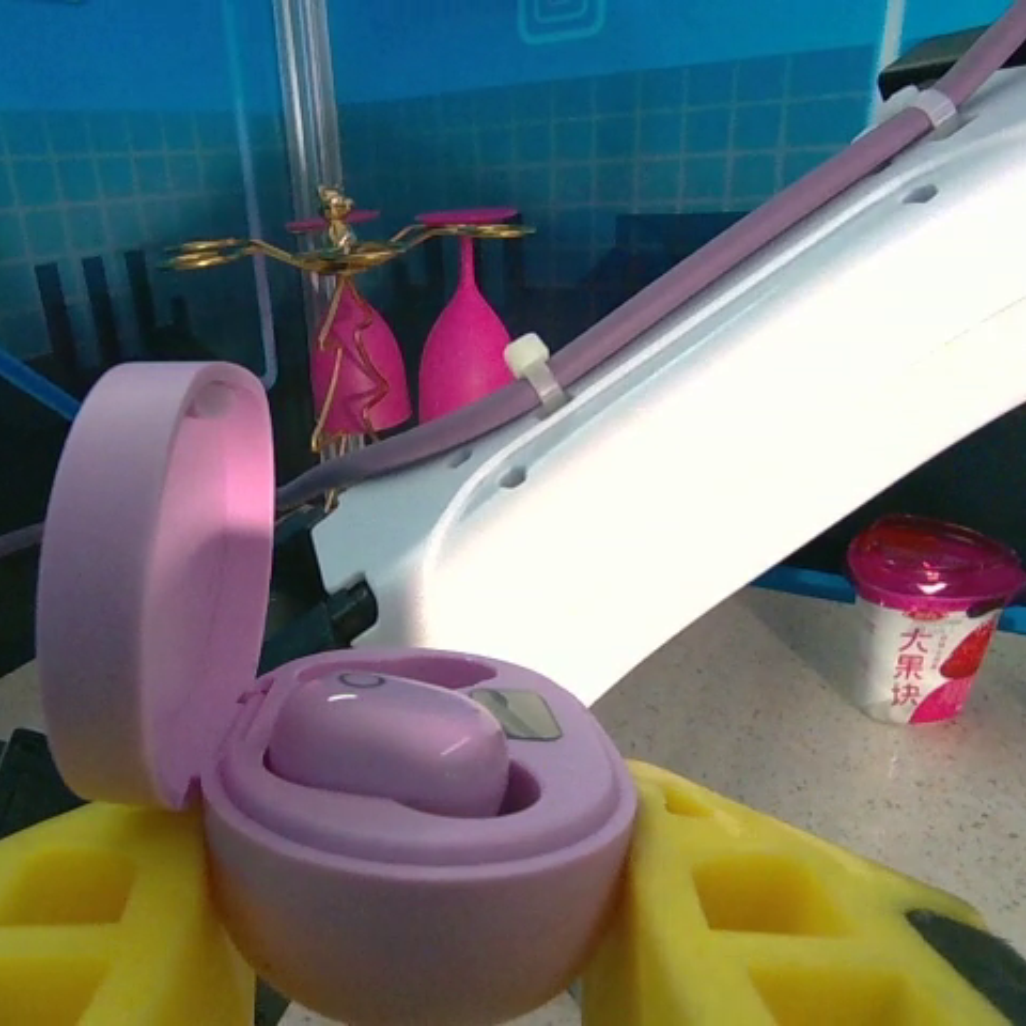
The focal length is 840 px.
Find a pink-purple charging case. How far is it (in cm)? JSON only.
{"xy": [379, 909], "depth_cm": 5.8}
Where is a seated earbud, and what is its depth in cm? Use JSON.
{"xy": [360, 732], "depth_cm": 6.8}
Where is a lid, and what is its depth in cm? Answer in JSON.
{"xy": [157, 546], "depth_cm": 5.8}
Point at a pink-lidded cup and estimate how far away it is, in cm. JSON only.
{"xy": [935, 582], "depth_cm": 46.9}
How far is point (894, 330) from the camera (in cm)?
15.2
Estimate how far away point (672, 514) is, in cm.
15.6
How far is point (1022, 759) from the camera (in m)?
0.480
